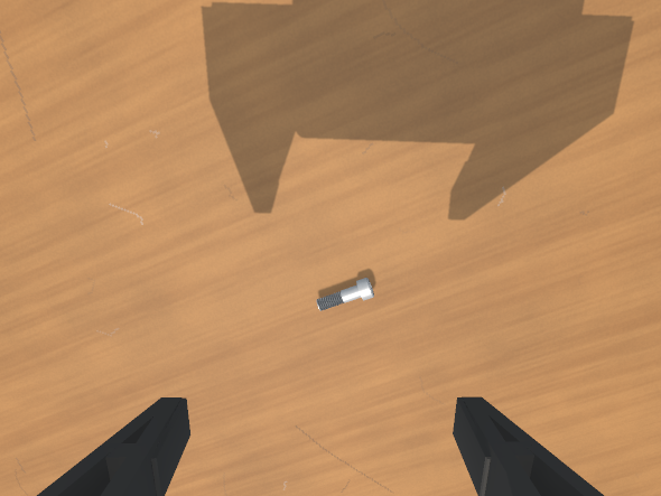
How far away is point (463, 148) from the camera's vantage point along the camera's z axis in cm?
13.9

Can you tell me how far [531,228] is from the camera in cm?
14.8

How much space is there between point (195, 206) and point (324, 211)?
46 mm

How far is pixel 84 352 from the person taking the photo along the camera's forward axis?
0.17 metres

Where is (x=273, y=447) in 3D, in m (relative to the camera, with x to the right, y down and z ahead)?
(-0.025, 0.088, 0.182)

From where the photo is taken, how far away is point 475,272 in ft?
0.50

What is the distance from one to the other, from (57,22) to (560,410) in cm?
23.1

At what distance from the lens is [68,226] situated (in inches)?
5.96

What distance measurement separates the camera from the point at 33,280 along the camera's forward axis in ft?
0.52

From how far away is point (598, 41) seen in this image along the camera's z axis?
12.8 cm

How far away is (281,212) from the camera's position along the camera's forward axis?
0.15m

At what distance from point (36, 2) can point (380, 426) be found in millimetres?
194

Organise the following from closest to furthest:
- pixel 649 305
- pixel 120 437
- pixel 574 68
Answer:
pixel 120 437
pixel 574 68
pixel 649 305

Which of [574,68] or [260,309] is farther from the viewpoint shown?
[260,309]

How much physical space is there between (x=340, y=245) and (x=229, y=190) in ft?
0.14

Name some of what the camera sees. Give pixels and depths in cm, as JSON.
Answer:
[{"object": "bolt", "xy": [347, 295], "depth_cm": 15.1}]

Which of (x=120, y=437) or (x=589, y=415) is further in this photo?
(x=589, y=415)

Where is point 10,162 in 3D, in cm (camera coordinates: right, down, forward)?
(-11.0, -2.9, 14.4)
